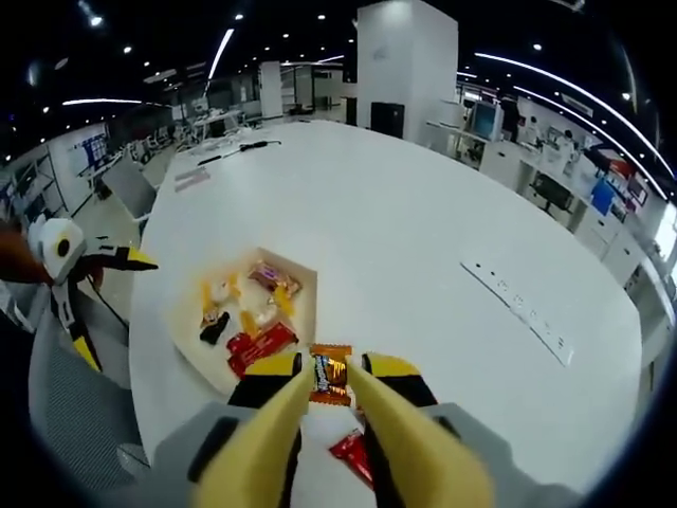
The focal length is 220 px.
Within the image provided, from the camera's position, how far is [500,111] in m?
1.296

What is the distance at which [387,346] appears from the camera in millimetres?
254

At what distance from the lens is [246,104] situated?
4.669 meters

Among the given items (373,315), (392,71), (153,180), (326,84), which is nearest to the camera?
(373,315)

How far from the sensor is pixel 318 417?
0.624 feet

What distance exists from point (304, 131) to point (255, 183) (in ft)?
2.632

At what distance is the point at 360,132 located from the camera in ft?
3.794

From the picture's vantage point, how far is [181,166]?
0.841m

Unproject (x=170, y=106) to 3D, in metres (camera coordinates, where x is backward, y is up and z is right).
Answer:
(-3.749, 4.094, -4.467)

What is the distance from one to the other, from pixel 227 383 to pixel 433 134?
10.429 ft

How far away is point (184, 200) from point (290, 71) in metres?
6.434

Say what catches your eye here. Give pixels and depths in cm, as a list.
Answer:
- hexagonal tray [303,273]: 30.8 cm
- orange-wrapped candy [330,376]: 11.0 cm
- power strip [516,306]: 27.9 cm

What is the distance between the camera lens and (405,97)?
2103 mm

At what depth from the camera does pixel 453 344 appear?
0.248 m

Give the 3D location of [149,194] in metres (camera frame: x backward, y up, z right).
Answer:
(-1.077, 0.423, -1.253)

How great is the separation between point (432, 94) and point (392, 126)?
78.7cm

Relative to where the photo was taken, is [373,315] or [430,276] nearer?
[373,315]

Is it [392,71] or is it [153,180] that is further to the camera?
[153,180]
